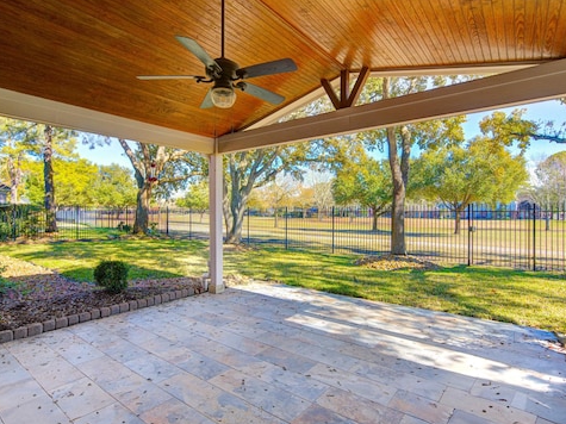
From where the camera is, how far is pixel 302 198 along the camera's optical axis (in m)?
18.8

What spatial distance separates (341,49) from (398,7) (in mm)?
975

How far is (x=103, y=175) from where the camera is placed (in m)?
14.6

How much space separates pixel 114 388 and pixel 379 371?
7.26 ft

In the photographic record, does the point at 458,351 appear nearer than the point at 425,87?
Yes

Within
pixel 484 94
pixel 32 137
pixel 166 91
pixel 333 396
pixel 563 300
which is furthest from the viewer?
pixel 32 137

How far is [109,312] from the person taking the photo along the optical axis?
4419mm

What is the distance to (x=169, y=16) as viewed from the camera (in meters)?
2.85

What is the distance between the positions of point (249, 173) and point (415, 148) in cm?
561

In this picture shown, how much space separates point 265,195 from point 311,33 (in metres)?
14.5

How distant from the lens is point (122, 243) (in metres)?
9.84

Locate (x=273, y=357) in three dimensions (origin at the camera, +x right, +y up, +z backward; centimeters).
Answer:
(-9, -142, -313)

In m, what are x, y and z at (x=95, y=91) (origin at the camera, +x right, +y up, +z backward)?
(-2.13, 1.37, -3.69)

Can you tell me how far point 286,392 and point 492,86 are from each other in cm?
326

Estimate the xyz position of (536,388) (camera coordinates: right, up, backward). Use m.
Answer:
(2.00, -1.40, -2.55)

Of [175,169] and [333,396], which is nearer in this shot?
[333,396]

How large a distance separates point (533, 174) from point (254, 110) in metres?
13.1

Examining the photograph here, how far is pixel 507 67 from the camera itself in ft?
10.8

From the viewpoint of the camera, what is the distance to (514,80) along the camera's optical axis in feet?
9.64

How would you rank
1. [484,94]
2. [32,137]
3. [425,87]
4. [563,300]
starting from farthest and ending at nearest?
1. [32,137]
2. [425,87]
3. [563,300]
4. [484,94]

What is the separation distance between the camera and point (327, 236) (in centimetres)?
1124

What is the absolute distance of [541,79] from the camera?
2.84 metres

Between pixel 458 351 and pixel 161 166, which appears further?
pixel 161 166
